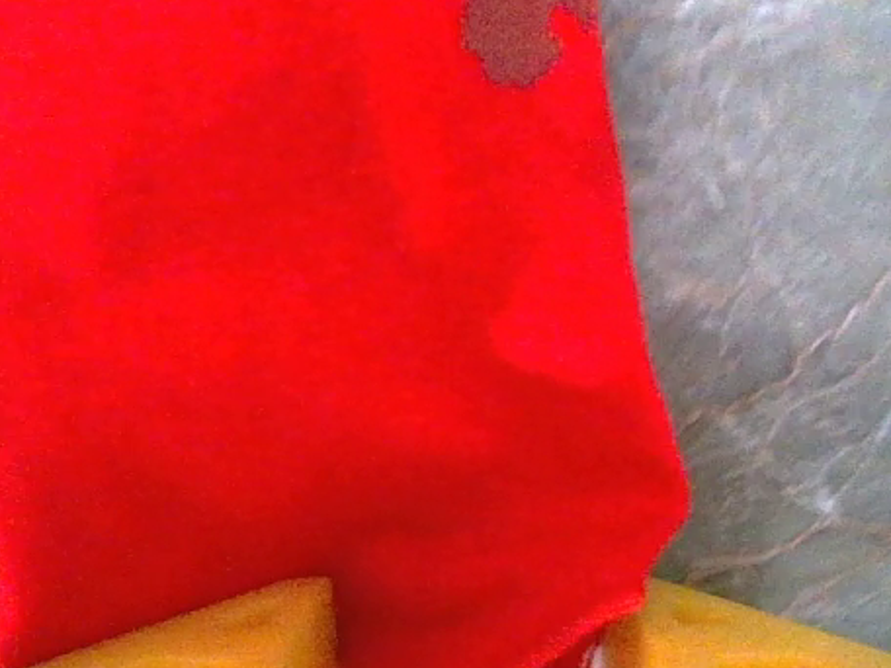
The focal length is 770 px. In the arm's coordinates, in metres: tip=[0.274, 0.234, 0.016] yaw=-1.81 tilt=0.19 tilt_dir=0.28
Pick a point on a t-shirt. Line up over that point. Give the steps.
T-shirt: pixel (229, 252)
Going straight down, the gripper lands at: (472, 610)
Gap right in the image: about -0.023 m
Gap up in the image: about 0.046 m
Image right, in the arm's axes = (cos(yaw), sin(yaw)) = (cos(-1.81), sin(-1.81)) = (-0.237, -0.972)
Image up, in the arm's axes = (-sin(yaw), cos(yaw)) = (0.972, -0.237)
Move = gap right * image right + gap up * image up = -0.023 * (-0.237, -0.972) + 0.046 * (0.972, -0.237) = (0.050, 0.011) m
Goal = tip + move = (0.274, 0.234) + (0.050, 0.011) = (0.324, 0.245) m
Length of the move = sqrt(0.050^2 + 0.011^2) = 0.051 m
Lined up to begin with (within 0.02 m)? 0.051 >= 0.02, so no
